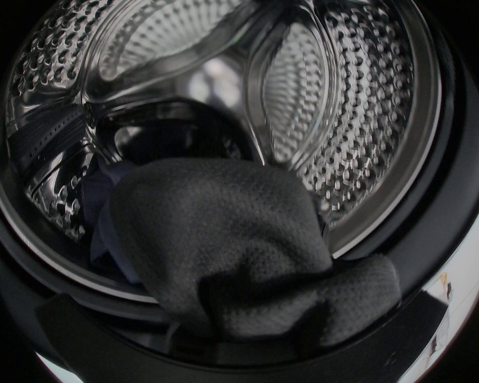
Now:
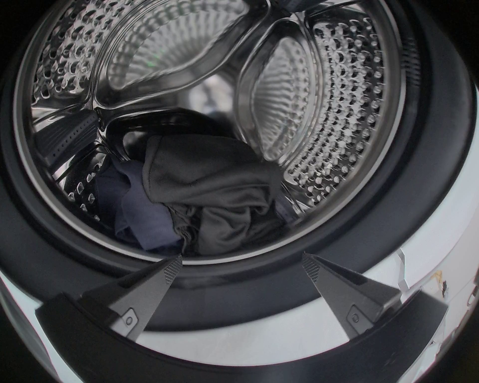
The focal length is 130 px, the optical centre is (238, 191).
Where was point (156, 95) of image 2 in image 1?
[151, 82]
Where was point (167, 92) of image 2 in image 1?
[163, 79]
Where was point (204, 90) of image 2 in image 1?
[208, 77]
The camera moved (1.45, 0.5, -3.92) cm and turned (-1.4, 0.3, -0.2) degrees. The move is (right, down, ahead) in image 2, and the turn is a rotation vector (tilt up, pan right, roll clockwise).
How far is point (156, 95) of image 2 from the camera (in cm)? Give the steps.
In image 1: (151, 82)
Lens distortion: too large to triangulate
Depth by eye ≈ 16.3 cm
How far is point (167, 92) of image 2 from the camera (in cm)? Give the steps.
In image 1: (163, 79)
Lens distortion: too large to triangulate
Depth by eye ≈ 16.3 cm
